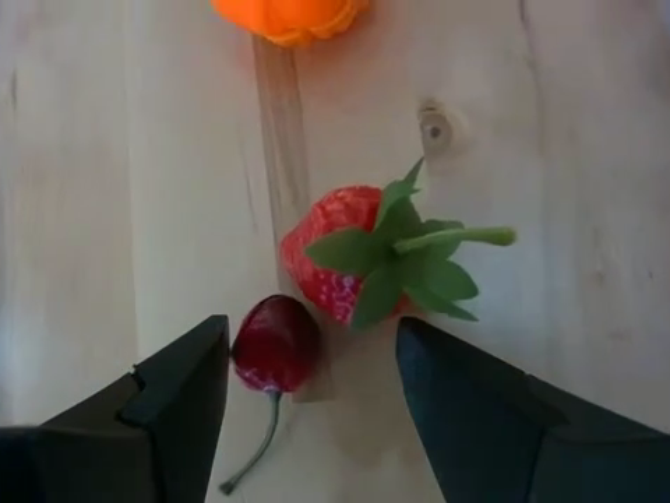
Q: In a horizontally mirrored copy of this shot, the thin stem located at (233, 481) sits on which side of the strawberry located at (367, 263), left or right?
A: right
Q: Suppose the image is cut in two down the middle and only the left piece is saved. Is the thin stem located at (233, 481) in the saved piece?
A: yes
